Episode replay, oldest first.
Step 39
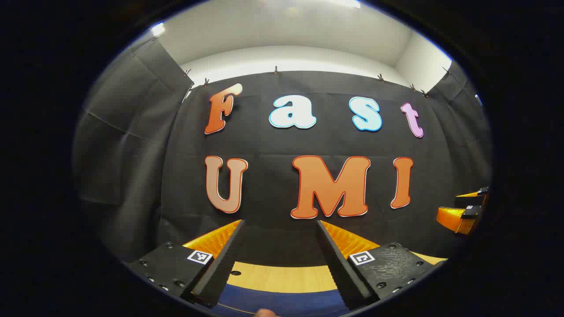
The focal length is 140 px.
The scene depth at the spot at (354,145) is 569 mm.
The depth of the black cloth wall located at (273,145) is 658 mm.
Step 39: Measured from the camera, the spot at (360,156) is 563 mm away.
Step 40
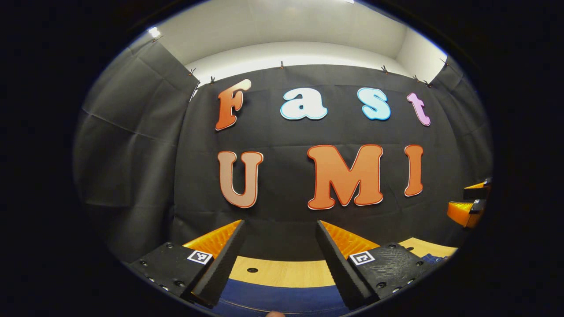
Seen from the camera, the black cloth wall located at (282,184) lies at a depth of 622 mm.
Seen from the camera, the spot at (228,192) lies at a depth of 681 mm.
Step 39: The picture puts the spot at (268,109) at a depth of 713 mm.
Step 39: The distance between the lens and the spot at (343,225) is 537 mm.
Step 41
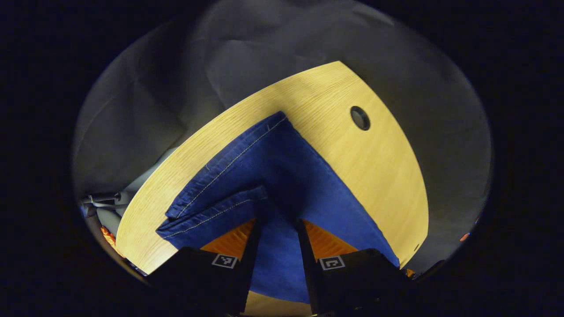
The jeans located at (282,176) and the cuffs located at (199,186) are 98 mm apart.
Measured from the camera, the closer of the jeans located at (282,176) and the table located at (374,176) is the jeans.
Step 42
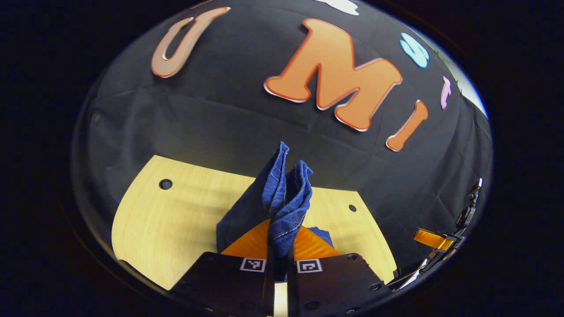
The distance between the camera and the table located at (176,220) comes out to 312 mm.
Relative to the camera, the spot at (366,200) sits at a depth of 849 mm.
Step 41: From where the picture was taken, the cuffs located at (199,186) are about 136 mm away.
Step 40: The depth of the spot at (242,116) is 762 mm.
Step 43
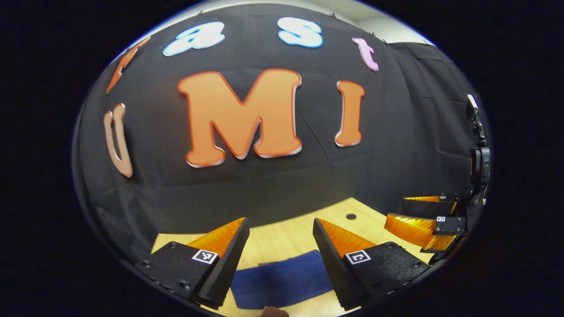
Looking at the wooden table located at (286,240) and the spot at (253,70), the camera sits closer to the spot at (253,70).
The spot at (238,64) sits 272 mm from the camera.
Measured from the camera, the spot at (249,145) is 383 mm away.
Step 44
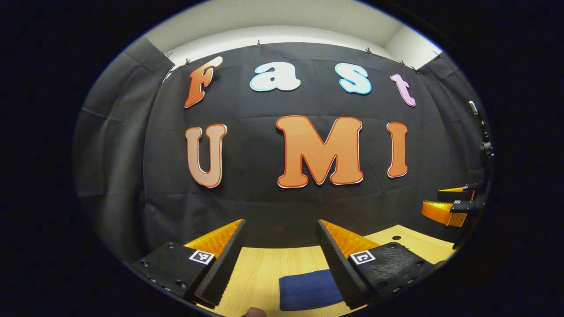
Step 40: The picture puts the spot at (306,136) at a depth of 637 mm.
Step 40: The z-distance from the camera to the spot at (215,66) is 931 mm.
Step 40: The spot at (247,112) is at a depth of 755 mm.
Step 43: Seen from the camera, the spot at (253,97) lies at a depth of 329 mm.
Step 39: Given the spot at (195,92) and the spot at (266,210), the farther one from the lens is the spot at (195,92).
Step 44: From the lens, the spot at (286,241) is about 559 mm away.
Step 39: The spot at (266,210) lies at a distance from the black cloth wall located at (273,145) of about 345 mm.
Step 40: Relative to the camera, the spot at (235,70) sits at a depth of 910 mm.
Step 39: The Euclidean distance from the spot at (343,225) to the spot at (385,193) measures 257 mm.
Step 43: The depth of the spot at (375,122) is 591 mm.
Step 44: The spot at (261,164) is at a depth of 526 mm.
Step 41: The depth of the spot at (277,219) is 151 mm.
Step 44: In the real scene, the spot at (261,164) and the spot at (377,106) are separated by 619 mm, point to point.
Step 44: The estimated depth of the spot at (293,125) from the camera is 496 mm.
